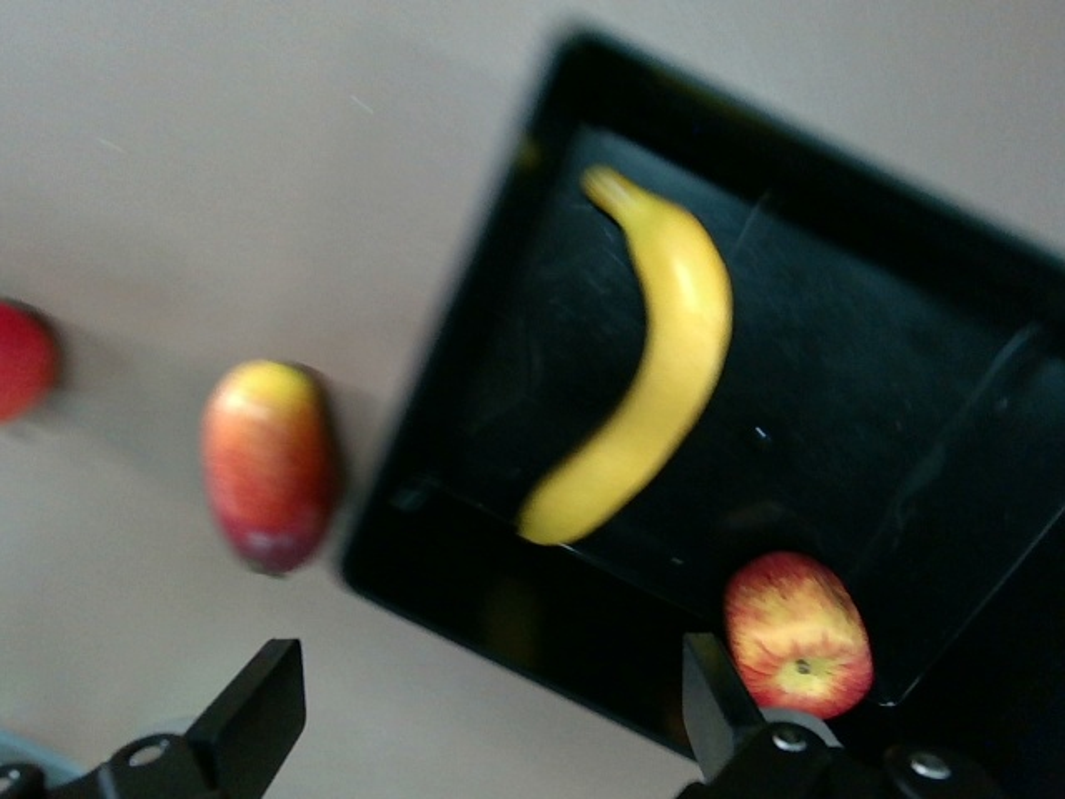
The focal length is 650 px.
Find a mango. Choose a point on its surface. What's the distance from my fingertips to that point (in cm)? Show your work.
Where the fingertips would meet: at (497, 650), depth ≈ 16.4 cm
Mango: at (268, 465), depth ≈ 33.1 cm
Ahead = object depth − fingertip depth = 33.1 − 16.4 = 16.7 cm
Right of the fingertips ≈ -12.8 cm
Down from the fingertips ≈ -3.2 cm
Total distance = √(ahead² + right² + down²) = √(16.7² + (-12.8)² + (-3.2)²) = 21.3 cm
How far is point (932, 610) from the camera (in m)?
0.346
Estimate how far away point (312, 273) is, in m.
0.349
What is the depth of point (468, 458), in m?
0.362
